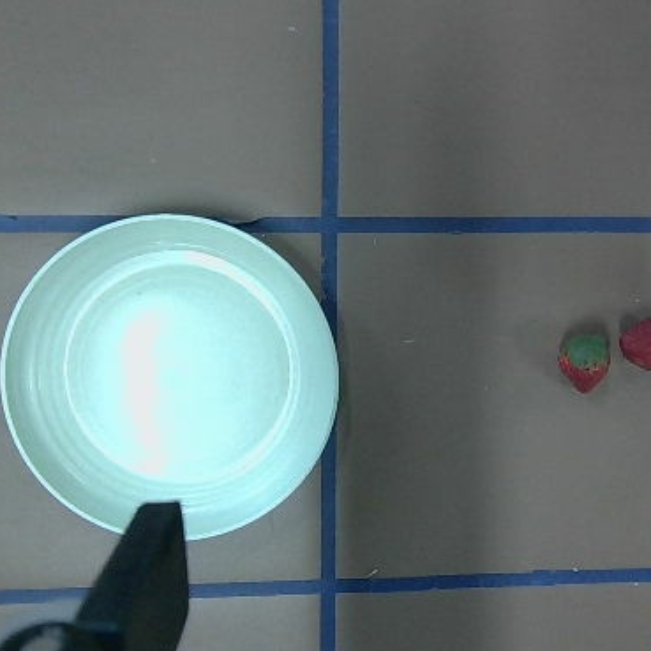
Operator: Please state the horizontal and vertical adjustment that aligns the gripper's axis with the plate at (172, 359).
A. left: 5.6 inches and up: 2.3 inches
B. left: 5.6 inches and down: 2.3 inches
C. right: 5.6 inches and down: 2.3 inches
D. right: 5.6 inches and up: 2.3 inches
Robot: B
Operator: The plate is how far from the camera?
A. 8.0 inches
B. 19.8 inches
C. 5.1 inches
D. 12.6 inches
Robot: B
